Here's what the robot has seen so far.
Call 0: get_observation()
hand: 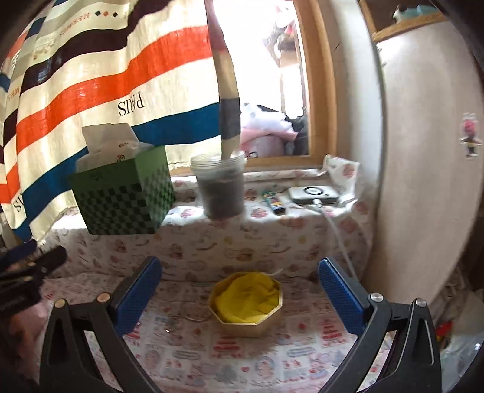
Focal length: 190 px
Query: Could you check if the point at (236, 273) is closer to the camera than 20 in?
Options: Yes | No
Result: Yes
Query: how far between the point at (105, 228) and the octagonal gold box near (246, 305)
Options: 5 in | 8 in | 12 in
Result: 12 in
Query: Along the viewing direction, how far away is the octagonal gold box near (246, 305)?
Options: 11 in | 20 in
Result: 11 in
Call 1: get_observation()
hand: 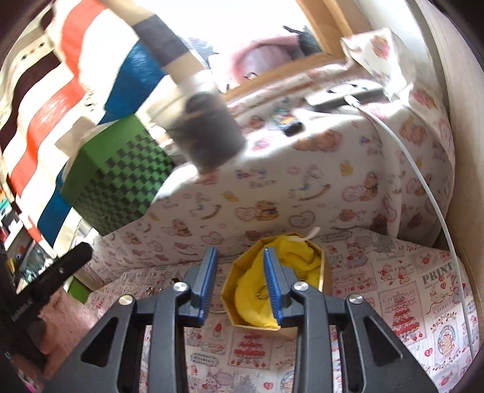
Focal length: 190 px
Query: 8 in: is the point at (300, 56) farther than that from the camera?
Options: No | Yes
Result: Yes
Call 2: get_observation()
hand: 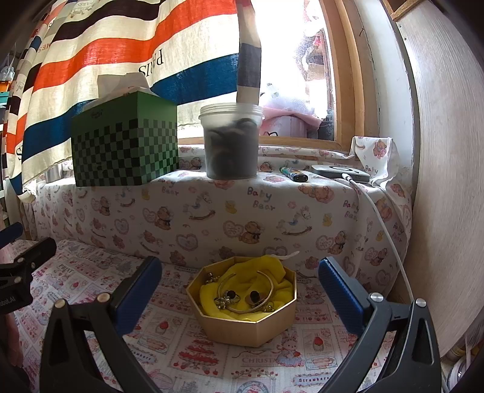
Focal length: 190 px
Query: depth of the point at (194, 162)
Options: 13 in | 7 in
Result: 13 in
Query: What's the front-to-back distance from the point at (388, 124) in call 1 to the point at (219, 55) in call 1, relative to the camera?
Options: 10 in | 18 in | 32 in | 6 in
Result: 6 in
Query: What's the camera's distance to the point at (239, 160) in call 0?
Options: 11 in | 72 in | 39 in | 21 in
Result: 11 in
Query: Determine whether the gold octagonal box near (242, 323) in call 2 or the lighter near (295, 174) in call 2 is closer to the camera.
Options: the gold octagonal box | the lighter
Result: the gold octagonal box
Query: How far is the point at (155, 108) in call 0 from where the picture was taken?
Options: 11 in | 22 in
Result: 11 in
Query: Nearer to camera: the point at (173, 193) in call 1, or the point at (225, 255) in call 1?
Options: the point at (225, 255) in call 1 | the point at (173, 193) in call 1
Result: the point at (173, 193) in call 1
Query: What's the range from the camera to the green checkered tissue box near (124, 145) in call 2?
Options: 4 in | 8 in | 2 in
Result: 8 in
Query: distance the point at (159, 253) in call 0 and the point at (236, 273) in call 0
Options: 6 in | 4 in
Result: 6 in
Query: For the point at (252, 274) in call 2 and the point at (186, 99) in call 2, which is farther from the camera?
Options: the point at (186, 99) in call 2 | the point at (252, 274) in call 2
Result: the point at (186, 99) in call 2
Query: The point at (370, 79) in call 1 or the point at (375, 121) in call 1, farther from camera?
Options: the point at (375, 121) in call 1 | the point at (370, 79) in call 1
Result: the point at (370, 79) in call 1
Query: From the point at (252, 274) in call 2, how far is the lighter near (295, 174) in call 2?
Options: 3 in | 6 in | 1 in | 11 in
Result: 6 in
